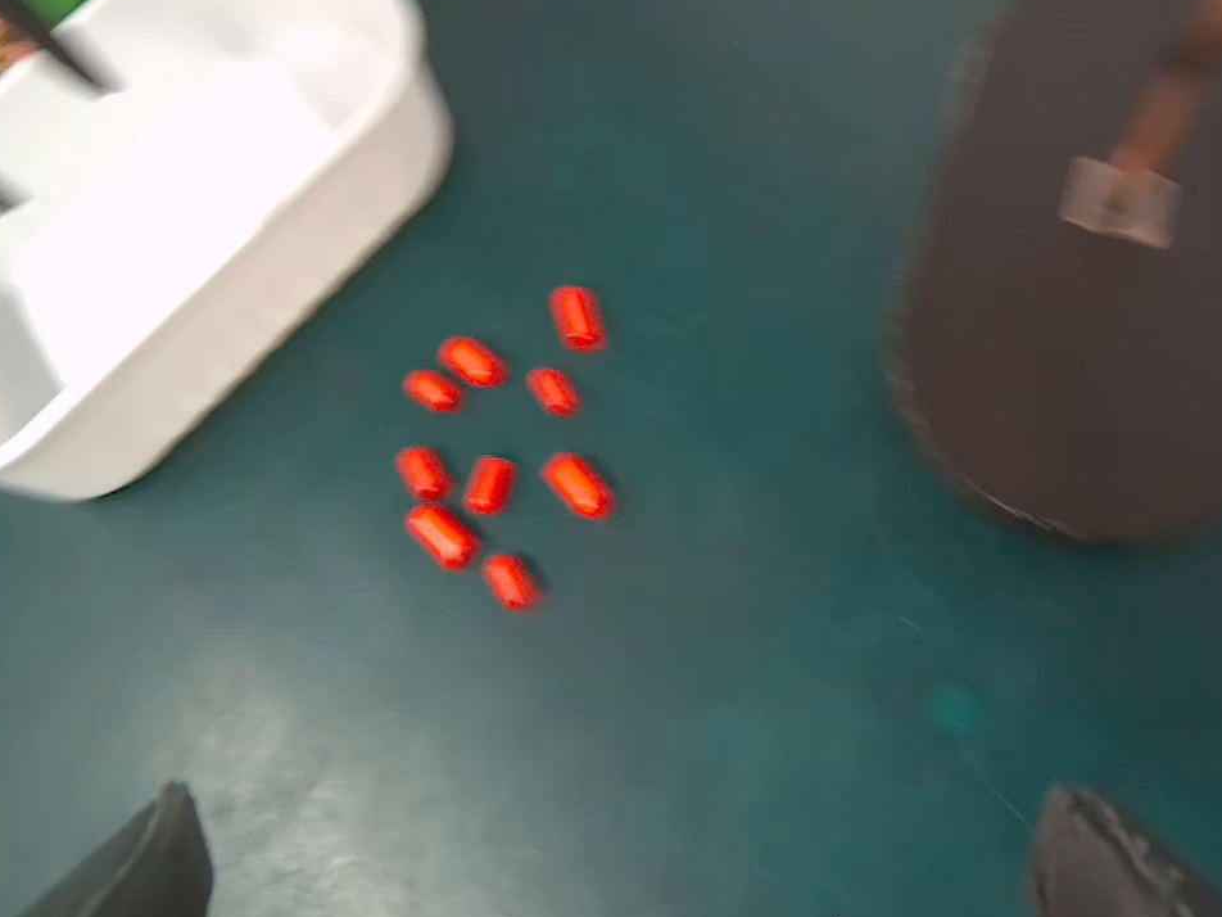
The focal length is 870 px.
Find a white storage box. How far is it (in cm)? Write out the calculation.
Location: (40, 339)
Edges: (7, 75), (258, 360)
Apparent span = sqrt((258 - 7)**2 + (360 - 75)**2) = 380 px
True span ~ 17.2 cm
Distance = focal length * true span / apparent span = 870 * 17.2 / 380 = 39.4 cm
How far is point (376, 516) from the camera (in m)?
0.34
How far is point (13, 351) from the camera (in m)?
0.40
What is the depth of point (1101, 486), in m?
0.27
